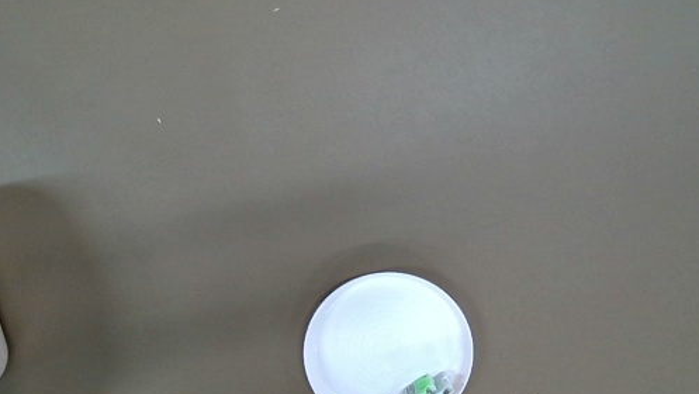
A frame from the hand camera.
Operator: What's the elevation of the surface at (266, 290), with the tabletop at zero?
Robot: It's 0cm up.
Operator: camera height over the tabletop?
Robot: The camera is at 58cm.
